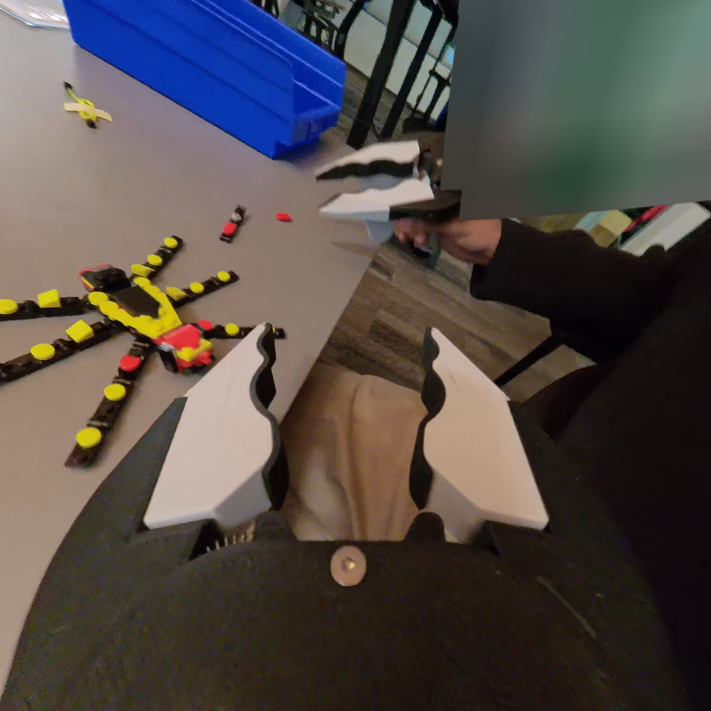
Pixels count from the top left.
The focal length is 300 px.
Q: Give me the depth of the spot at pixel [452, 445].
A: About 76mm
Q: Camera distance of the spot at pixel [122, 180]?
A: About 257mm
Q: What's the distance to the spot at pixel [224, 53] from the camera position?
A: About 333mm
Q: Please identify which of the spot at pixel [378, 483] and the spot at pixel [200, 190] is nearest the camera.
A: The spot at pixel [378, 483]
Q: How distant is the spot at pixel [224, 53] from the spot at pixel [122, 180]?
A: About 204mm
